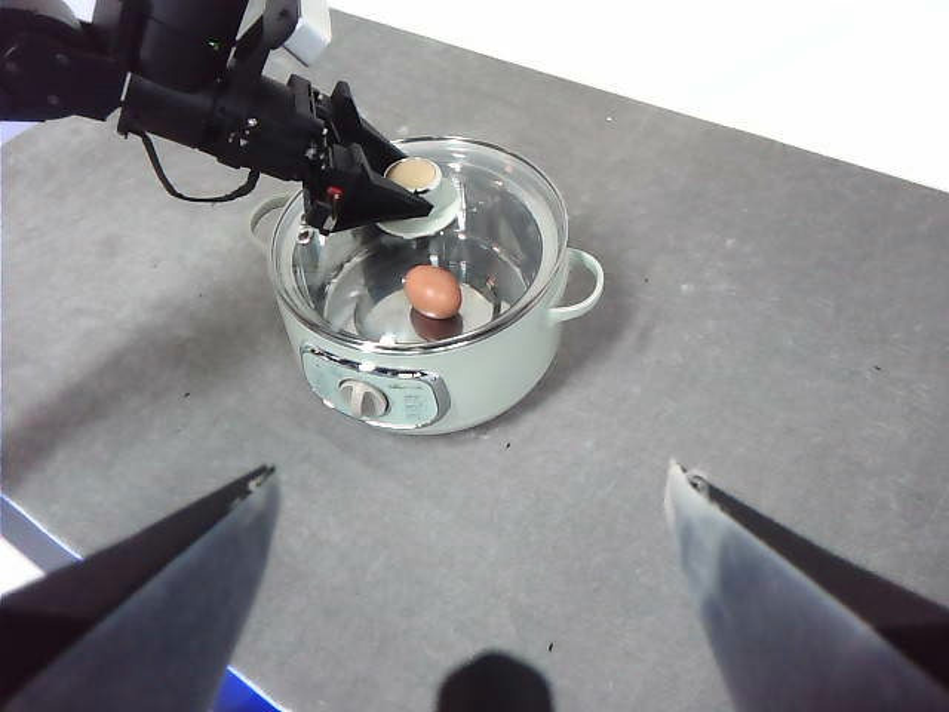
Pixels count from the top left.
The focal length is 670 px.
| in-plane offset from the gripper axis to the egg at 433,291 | 1.7 in to the left, 3.2 in down |
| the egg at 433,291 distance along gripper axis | 16.8 in |
